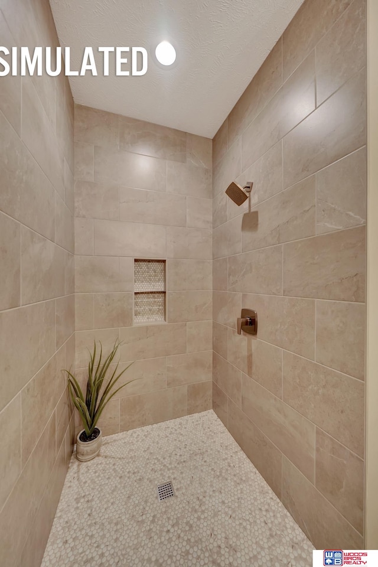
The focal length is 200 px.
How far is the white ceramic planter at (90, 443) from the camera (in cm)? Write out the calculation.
Edges: (83, 430), (83, 462)
Physical size ≈ 20.5 cm
Apparent size = 462 - 430 = 32 px
Depth = focal length · physical size / apparent size = 200 · 20.5 / 32 = 128.1 cm
